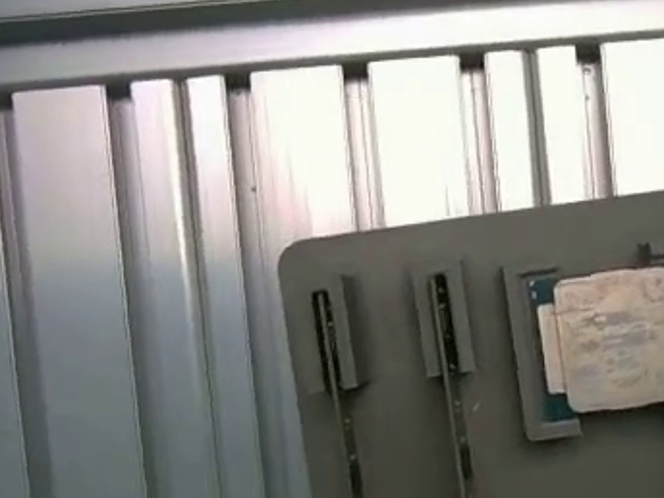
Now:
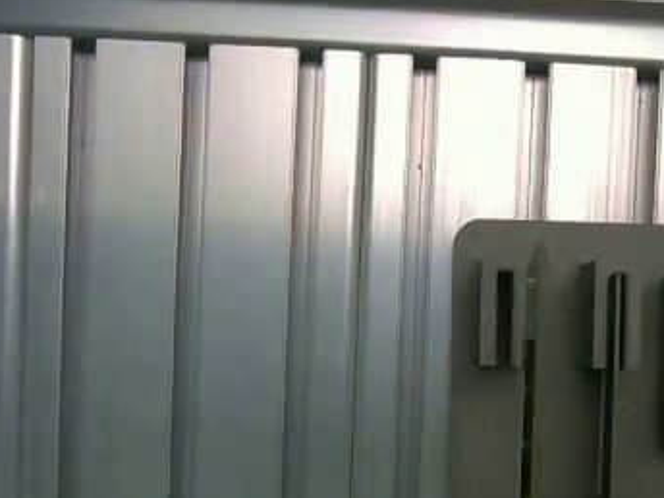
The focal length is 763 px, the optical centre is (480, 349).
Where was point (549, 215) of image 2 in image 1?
[385, 217]
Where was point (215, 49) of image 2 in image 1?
[17, 97]
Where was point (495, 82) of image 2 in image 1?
[313, 89]
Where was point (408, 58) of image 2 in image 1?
[219, 79]
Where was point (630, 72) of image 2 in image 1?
[452, 60]
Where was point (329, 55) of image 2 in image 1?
[136, 86]
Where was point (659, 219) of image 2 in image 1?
[499, 205]
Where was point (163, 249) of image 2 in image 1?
out of view
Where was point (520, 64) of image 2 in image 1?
[336, 68]
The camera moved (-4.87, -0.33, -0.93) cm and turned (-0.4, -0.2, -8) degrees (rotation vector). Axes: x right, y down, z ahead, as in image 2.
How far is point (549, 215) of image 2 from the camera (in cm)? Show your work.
In image 1: (385, 217)
Lens distortion: small
Corrected for the turn = (385, 217) rotated by (0.4, 0.2, 8) degrees = (407, 200)
Disparity in x = 407 - 549 = -142 px
Pixels from centre = 407 - 480 = -73 px
Depth = (focal length * move right - pixels from centre * move ahead) / disparity = (763 * (-4.87) - (-73) * (-0.93)) / (-142) = (-3715.81 - 67.89) / (-142) = -3783.7 / (-142) = 26.6 cm
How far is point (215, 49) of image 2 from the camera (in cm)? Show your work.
In image 1: (17, 97)
Lens distortion: too large to triangulate
Estimated depth: about 26.3 cm
